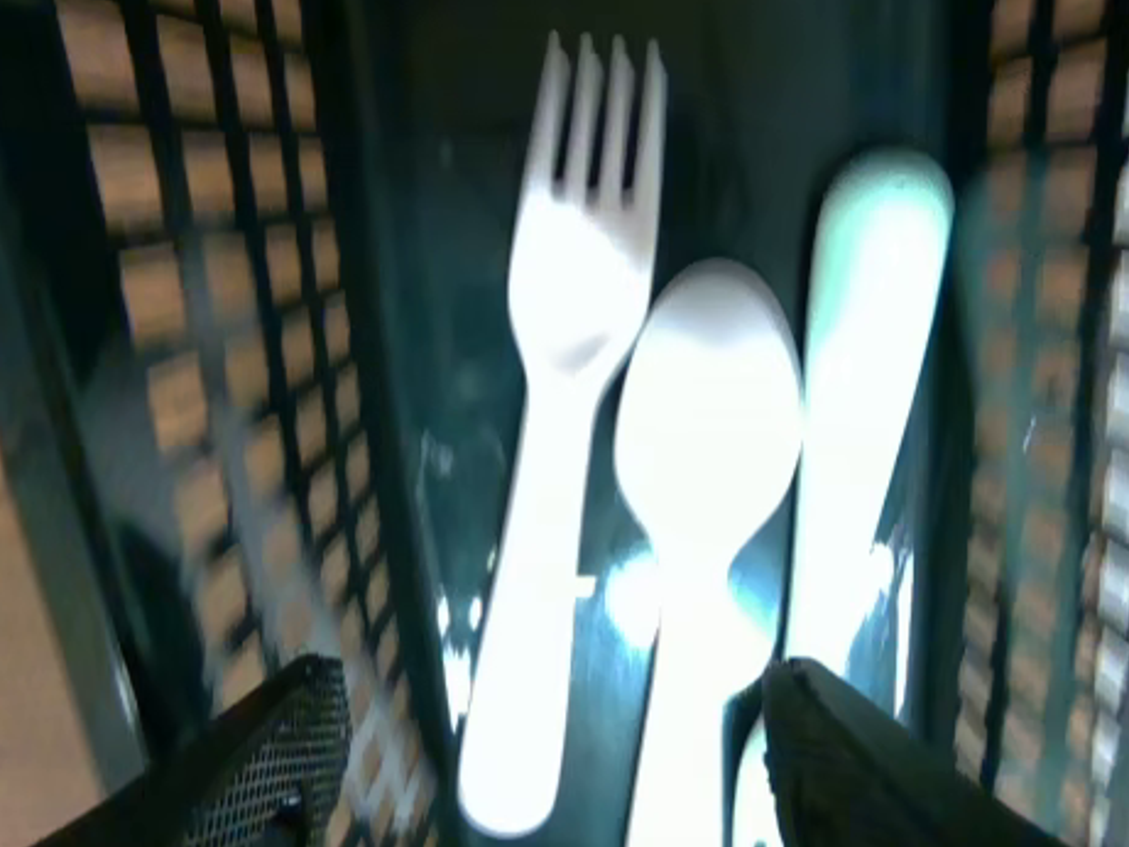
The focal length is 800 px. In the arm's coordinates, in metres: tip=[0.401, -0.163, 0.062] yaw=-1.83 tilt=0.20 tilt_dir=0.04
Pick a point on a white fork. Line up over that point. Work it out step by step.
White fork: at (581, 258)
Going straight down, the gripper lands at: (556, 510)
Error right in the image: about 0.004 m
Error up in the image: about 0.049 m
Image right, in the arm's axes = (cos(yaw), sin(yaw)) = (cos(-1.83), sin(-1.83)) = (-0.256, -0.967)
Image up, in the arm's axes = (-sin(yaw), cos(yaw)) = (0.967, -0.256)
Move = error right * image right + error up * image up = 0.004 * (-0.256, -0.967) + 0.049 * (0.967, -0.256) = (0.046, -0.016) m
Target = tip + move = (0.401, -0.163) + (0.046, -0.016) = (0.447, -0.179) m
Distance to move = sqrt(0.046^2 + (-0.016)^2) = 0.049 m
Lined up before the move (within 0.02 m)? 0.049 >= 0.02, so no
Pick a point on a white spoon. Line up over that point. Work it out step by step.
White spoon: at (708, 444)
Going straight down, the gripper lands at: (556, 510)
Error right in the image: about 0.028 m
Error up in the image: about 0.016 m
Image right, in the arm's axes = (cos(yaw), sin(yaw)) = (cos(-1.83), sin(-1.83)) = (-0.256, -0.967)
Image up, in the arm's axes = (-sin(yaw), cos(yaw)) = (0.967, -0.256)
Move = error right * image right + error up * image up = 0.028 * (-0.256, -0.967) + 0.016 * (0.967, -0.256) = (0.008, -0.031) m
Target = tip + move = (0.401, -0.163) + (0.008, -0.031) = (0.409, -0.194) m
Distance to move = sqrt(0.008^2 + (-0.031)^2) = 0.032 m
Lined up before the move (within 0.02 m)? 0.032 >= 0.02, so no
